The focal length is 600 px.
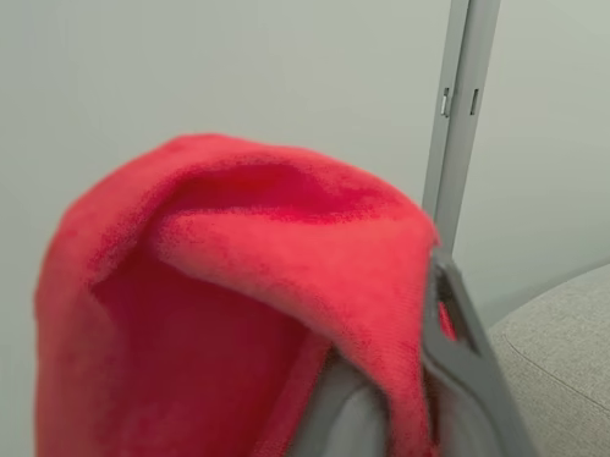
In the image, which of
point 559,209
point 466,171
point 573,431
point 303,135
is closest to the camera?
point 573,431

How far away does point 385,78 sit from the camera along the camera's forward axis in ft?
2.163

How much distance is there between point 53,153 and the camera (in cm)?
50.6

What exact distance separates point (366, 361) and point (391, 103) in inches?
24.90

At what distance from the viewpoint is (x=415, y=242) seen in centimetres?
9.2

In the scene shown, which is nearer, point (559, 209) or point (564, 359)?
point (564, 359)

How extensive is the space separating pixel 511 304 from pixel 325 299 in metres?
0.975

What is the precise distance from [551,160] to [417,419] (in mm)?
897

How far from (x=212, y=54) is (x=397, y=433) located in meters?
0.512

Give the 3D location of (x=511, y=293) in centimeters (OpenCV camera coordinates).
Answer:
(34.9, 11.0, 96.6)

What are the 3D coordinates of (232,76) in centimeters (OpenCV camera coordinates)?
(-6.4, -14.1, 56.4)

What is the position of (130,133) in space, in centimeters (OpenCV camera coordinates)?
(-14.6, -8.1, 53.3)

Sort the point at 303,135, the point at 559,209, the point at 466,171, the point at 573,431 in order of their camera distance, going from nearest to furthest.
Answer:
the point at 573,431
the point at 303,135
the point at 466,171
the point at 559,209

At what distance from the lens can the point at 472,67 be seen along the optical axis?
72.5cm

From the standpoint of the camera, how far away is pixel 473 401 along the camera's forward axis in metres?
0.072

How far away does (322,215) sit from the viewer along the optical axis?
0.093m

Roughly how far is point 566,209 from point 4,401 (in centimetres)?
83.1

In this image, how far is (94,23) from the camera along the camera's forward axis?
0.486 m

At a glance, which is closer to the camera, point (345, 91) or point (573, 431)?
point (573, 431)

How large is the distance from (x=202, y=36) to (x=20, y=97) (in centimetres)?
15.3

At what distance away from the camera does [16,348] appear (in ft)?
1.812

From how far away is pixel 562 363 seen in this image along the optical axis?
0.478 meters
